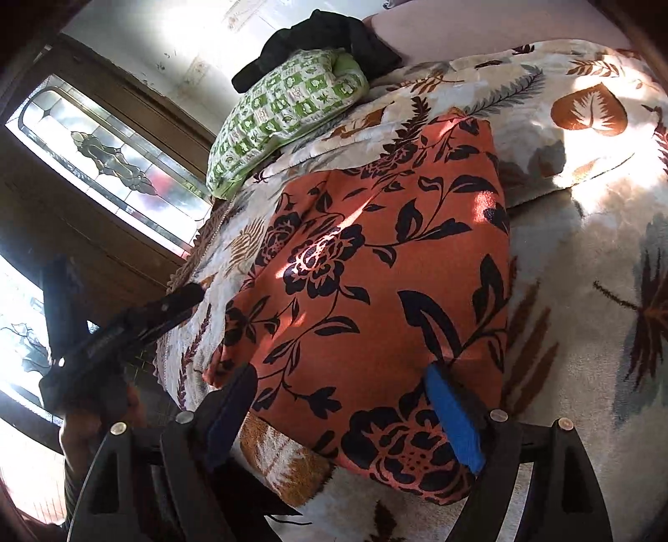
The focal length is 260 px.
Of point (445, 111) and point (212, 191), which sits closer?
point (445, 111)

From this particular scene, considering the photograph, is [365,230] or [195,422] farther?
[365,230]

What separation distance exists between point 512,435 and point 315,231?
21.1 centimetres

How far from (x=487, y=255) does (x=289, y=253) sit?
0.556 feet

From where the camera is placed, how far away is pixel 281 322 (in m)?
0.20

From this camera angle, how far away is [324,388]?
136 millimetres

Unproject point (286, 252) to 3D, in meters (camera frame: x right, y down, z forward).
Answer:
(-0.050, -0.039, 0.236)

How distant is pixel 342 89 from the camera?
38.2 cm

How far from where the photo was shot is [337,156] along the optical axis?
39.1 cm

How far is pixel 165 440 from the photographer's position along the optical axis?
0.06 m

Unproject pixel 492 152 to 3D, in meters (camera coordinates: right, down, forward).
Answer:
(0.115, -0.107, 0.146)

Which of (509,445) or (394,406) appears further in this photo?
(394,406)

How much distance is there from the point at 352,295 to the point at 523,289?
11.5 centimetres

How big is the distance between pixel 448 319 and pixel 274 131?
56.6 centimetres

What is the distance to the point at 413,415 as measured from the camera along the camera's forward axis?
0.334ft

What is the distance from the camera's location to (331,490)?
0.15m

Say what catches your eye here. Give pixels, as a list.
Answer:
- stained-glass window [109,167]

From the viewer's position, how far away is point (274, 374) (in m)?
0.17
